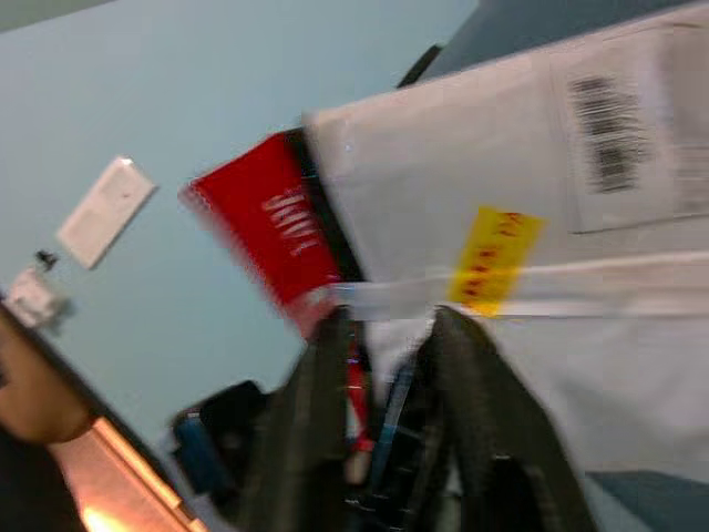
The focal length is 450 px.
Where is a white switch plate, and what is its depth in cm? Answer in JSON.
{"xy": [122, 188], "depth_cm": 70.6}
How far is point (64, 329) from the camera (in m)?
0.724
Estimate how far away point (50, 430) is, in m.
0.674
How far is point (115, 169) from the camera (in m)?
0.708
